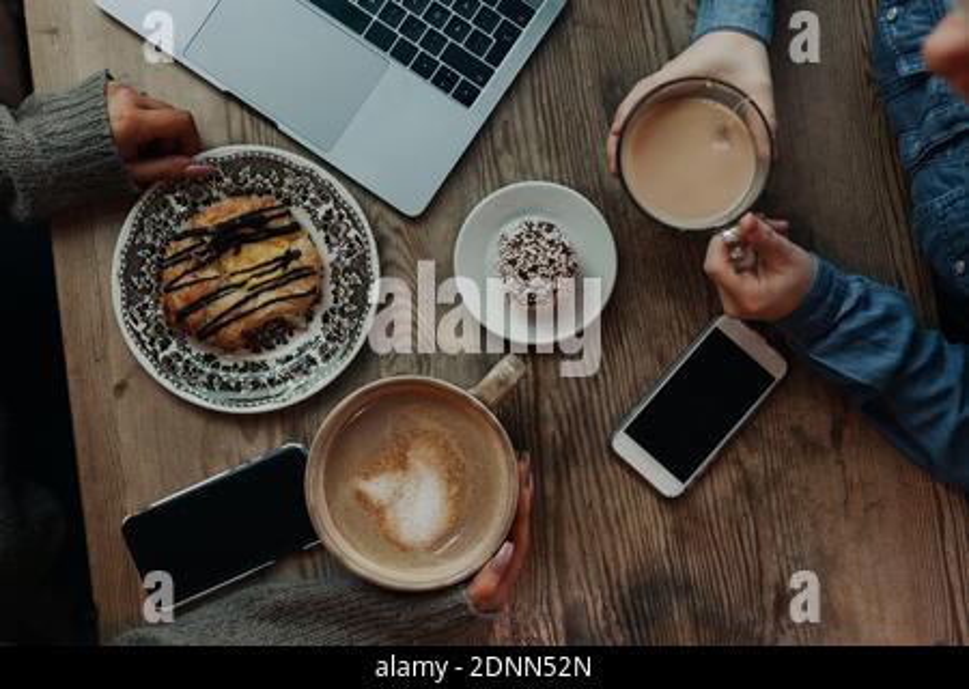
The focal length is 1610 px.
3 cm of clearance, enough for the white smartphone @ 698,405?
nope
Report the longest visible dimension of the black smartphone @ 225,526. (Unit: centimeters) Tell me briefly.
The true length of the black smartphone @ 225,526, not its pixel size, is 12.9 cm.
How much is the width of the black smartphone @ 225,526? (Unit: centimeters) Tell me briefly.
A grasp on the black smartphone @ 225,526 requires a jaw opening of about 7.3 cm.
